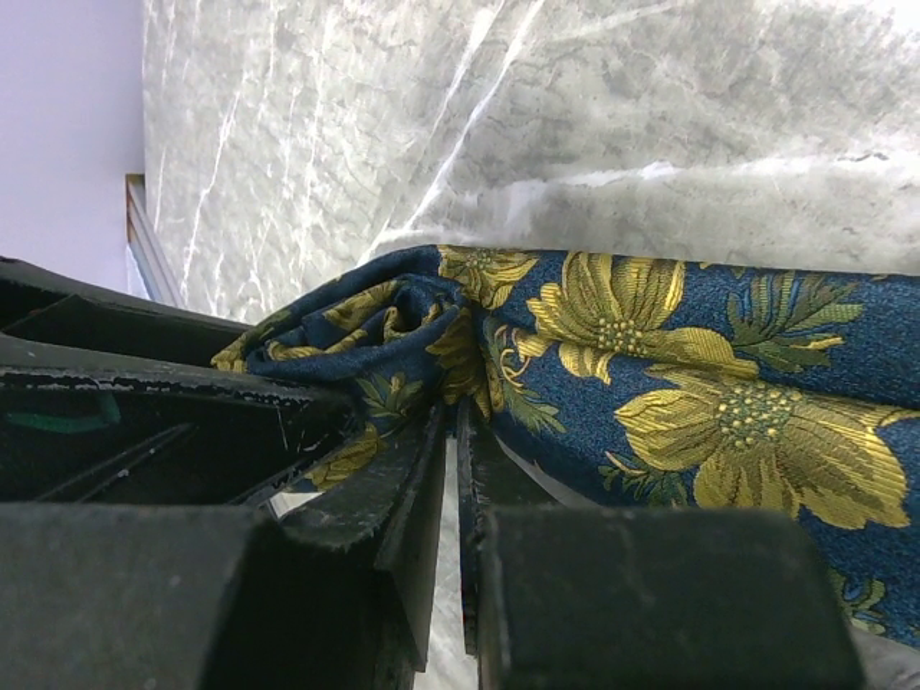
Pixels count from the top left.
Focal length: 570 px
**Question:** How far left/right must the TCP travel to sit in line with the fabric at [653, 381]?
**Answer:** right: 3.7 centimeters

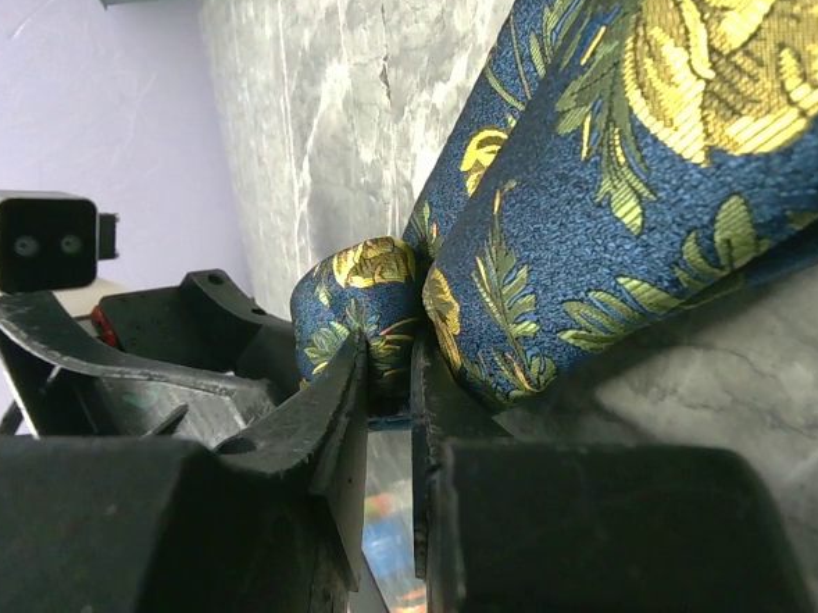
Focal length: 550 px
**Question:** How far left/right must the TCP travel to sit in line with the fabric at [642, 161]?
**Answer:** right: 3.0 centimeters

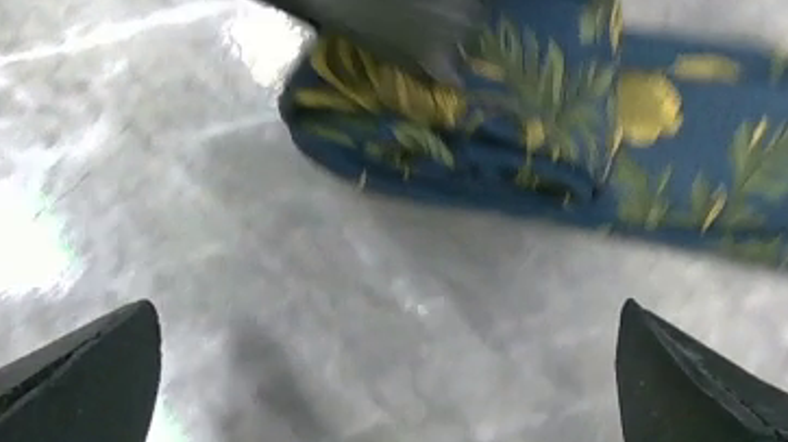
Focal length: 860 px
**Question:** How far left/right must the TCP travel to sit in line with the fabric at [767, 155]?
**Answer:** right: 8.2 centimeters

